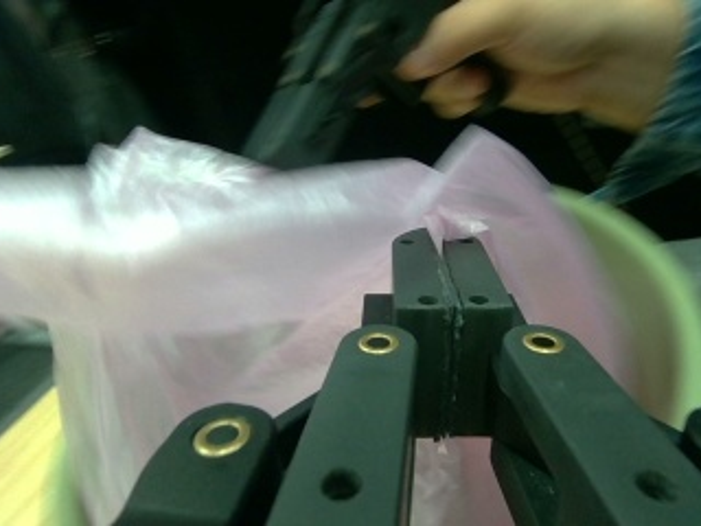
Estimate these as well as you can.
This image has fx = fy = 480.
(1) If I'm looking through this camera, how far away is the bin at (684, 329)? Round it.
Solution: 0.13 metres.
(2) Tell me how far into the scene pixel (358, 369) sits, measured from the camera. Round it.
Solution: 0.07 metres.
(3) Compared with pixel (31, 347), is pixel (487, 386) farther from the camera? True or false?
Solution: False.
